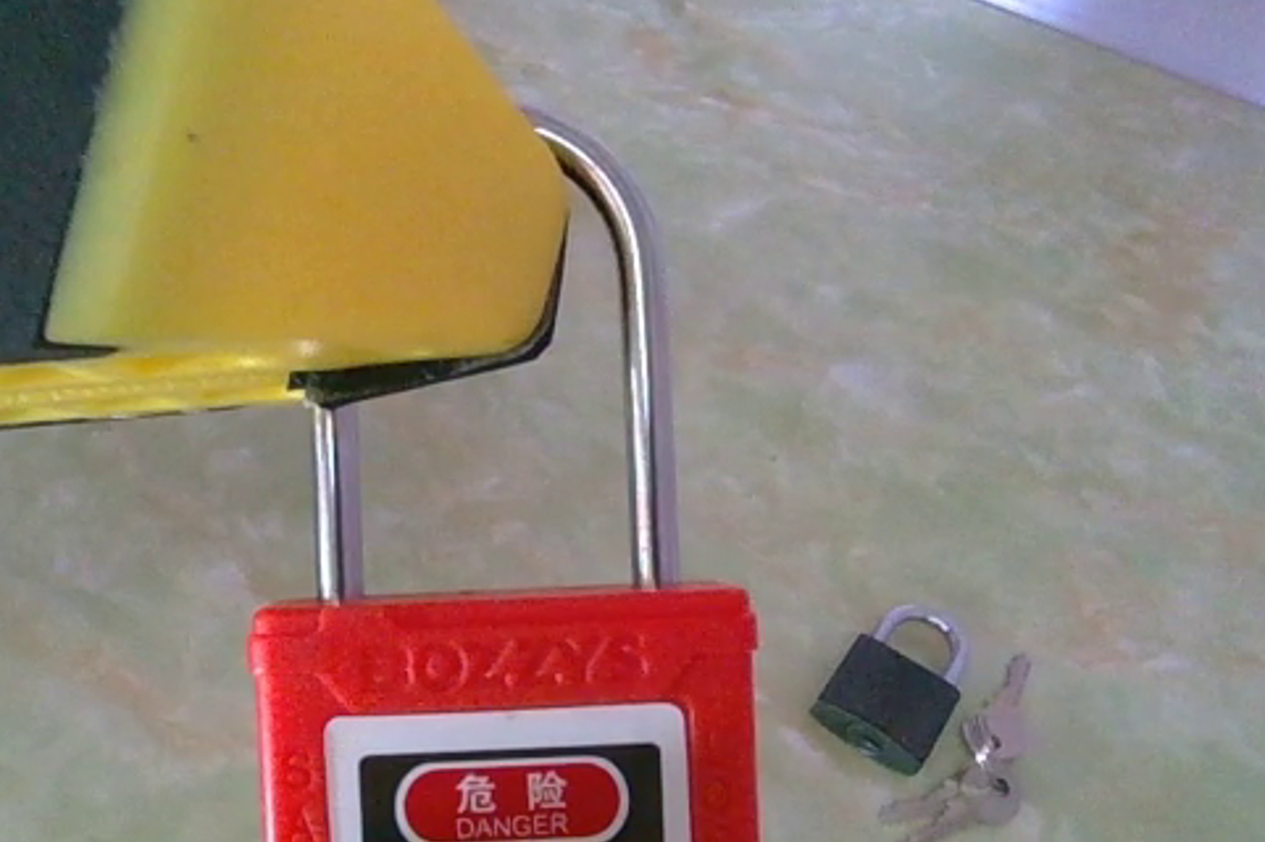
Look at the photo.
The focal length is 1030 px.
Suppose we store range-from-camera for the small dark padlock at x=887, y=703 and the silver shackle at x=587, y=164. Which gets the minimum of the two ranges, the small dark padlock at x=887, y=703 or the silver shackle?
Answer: the silver shackle
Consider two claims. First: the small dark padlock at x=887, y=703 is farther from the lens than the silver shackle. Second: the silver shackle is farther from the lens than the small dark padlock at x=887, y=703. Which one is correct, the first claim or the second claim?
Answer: the first claim
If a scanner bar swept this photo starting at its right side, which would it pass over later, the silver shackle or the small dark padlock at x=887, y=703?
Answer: the silver shackle
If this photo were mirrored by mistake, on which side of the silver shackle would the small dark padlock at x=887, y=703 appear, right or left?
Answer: left
